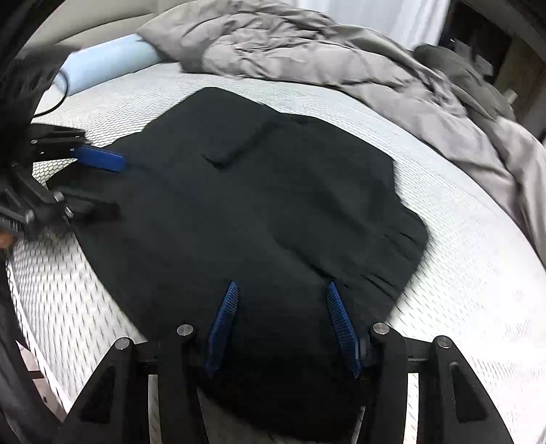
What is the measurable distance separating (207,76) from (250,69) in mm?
115

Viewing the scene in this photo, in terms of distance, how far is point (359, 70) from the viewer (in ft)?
1.462

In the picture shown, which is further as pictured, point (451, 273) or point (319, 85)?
point (319, 85)

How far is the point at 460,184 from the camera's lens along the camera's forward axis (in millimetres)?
302

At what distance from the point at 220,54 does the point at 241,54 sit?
0.194 ft

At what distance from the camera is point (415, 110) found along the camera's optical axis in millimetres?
390

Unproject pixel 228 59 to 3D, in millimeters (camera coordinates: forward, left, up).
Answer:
(473, 122, 432)

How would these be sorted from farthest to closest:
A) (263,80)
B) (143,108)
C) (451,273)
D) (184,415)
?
(263,80)
(143,108)
(451,273)
(184,415)

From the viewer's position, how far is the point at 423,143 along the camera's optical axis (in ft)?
1.257

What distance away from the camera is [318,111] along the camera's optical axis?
38.1 centimetres

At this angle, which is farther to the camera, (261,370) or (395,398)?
(261,370)

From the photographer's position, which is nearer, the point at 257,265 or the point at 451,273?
the point at 257,265

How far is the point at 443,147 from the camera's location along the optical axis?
0.360 meters

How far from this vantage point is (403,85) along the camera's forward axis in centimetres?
42.0

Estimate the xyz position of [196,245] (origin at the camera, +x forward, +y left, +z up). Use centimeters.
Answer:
(13.9, 4.9, -1.5)

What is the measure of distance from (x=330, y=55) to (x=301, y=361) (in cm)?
63.6

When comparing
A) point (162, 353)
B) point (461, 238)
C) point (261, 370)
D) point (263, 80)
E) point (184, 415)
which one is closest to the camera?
point (184, 415)

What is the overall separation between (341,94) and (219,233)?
1.666 ft

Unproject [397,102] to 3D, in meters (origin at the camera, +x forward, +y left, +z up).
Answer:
(0.413, -0.287, 0.286)

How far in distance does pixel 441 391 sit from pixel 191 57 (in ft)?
2.404

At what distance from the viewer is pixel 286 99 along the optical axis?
40.5 cm

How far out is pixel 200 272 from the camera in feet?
0.417

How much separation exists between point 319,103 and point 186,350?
0.467 m
